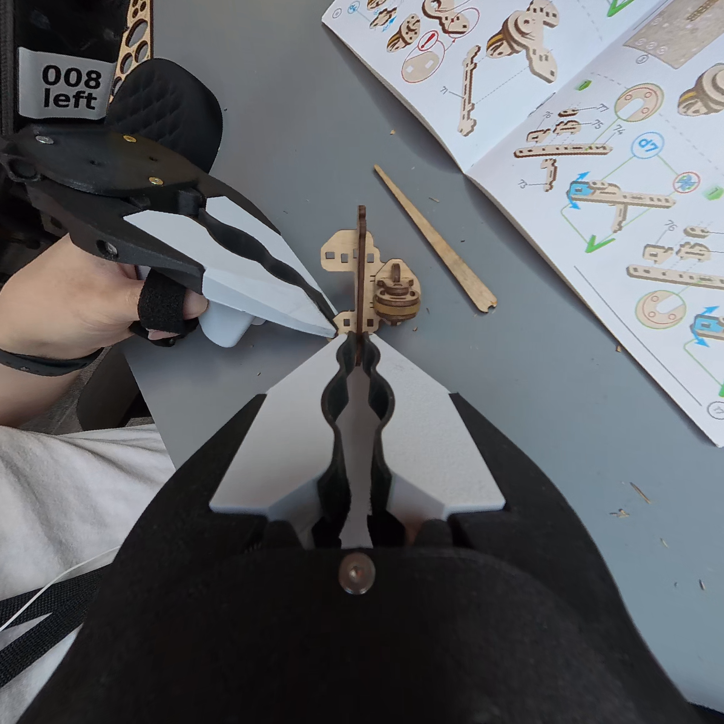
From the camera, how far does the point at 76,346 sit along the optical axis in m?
0.20

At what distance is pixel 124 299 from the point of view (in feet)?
0.53

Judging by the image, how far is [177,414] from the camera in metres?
0.23

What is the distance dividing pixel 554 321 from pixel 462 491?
0.10 metres

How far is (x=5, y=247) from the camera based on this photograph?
6.504ft

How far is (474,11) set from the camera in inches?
5.70

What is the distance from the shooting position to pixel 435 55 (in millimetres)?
152

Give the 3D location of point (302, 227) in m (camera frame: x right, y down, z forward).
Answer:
(-0.038, -0.085, 0.192)

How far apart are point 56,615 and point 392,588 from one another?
234 mm

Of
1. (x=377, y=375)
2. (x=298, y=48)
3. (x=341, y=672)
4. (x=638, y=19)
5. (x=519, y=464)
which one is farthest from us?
(x=298, y=48)

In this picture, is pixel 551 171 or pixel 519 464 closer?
pixel 519 464

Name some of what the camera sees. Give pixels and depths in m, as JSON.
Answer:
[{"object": "pale slotted plate", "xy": [341, 254], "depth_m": 0.141}, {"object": "cut-out wooden sheet", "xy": [133, 51], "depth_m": 0.276}, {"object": "open instruction booklet", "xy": [568, 117], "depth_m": 0.131}, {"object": "tapered wooden stick", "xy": [434, 243], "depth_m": 0.154}]

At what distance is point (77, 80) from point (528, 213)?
206mm

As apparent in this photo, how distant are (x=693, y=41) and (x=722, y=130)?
37 millimetres

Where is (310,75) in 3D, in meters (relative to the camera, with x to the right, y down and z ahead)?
(-0.033, -0.185, 0.196)

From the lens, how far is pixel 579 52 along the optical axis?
13.2cm

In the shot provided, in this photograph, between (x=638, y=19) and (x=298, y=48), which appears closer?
(x=638, y=19)

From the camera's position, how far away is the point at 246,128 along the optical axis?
217 mm
